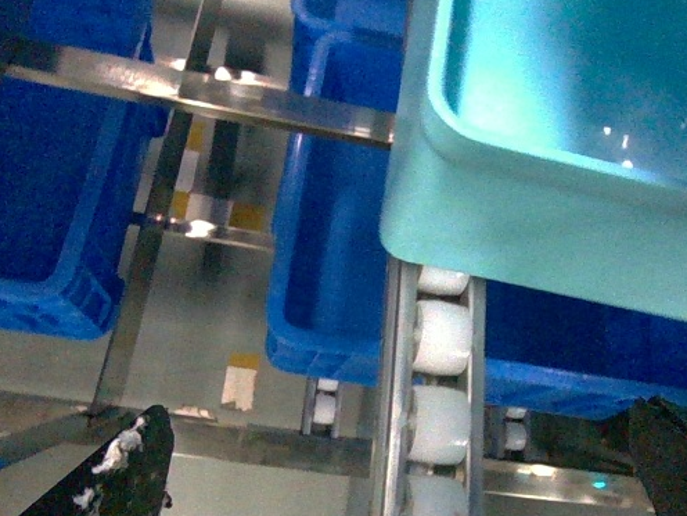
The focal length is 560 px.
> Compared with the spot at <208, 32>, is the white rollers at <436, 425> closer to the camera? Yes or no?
yes
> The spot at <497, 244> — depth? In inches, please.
7.9 in
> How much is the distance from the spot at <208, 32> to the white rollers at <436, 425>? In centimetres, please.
70.3 cm
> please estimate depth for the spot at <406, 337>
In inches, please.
9.2 in
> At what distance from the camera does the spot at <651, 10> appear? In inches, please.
12.6 in
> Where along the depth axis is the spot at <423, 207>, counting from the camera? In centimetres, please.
18.5 cm
